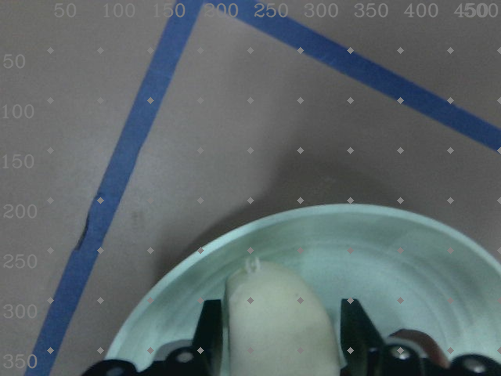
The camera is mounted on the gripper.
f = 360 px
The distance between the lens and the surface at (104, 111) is 147 millimeters.
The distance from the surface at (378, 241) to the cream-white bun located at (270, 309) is 57 millimeters.
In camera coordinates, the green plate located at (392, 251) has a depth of 161 millimeters.
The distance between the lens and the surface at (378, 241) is 157 millimeters.
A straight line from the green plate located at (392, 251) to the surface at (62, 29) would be 164 millimeters long.
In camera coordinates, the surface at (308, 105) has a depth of 156 millimeters.
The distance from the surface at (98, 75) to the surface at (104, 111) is 14 millimeters.
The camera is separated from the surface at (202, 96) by 150 millimeters.
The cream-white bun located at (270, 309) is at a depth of 136 millimeters.
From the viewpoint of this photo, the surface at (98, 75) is 144 millimeters away.
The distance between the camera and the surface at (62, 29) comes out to 140 millimeters.
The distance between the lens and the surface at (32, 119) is 144 millimeters.
